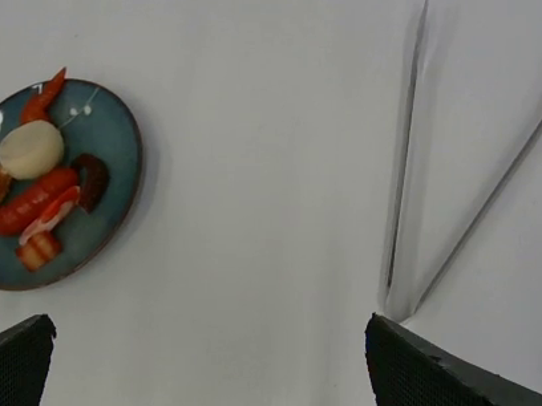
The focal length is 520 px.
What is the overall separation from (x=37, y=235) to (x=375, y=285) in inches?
11.08

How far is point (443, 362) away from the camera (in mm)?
107

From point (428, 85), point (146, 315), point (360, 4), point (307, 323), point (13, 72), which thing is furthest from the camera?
point (13, 72)

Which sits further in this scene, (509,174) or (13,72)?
(13,72)

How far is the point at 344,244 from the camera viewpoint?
1.328 feet

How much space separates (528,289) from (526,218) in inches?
2.07

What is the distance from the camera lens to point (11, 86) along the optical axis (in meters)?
0.546

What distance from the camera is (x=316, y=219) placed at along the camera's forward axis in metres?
0.417

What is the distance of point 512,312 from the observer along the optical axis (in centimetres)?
36.3

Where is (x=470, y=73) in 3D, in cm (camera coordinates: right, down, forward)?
(15.8, -10.2, 44.3)

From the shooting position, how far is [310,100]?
463mm

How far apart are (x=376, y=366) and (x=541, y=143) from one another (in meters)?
0.330

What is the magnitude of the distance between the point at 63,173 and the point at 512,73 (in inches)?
14.88

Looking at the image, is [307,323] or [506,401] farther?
[307,323]

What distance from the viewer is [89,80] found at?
1.724 feet

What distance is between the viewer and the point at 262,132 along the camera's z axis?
460mm

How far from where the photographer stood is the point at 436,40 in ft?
1.518

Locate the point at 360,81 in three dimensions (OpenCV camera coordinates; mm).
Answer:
(74, -102, 461)

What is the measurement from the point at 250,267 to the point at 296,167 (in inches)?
3.63

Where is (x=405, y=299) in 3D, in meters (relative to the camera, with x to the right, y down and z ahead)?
(0.096, 0.070, 0.380)

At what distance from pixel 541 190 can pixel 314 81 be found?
199 mm

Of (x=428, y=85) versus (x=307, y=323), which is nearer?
(x=307, y=323)

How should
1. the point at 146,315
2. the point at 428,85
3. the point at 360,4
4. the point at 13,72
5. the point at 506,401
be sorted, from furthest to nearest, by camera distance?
1. the point at 13,72
2. the point at 360,4
3. the point at 428,85
4. the point at 146,315
5. the point at 506,401
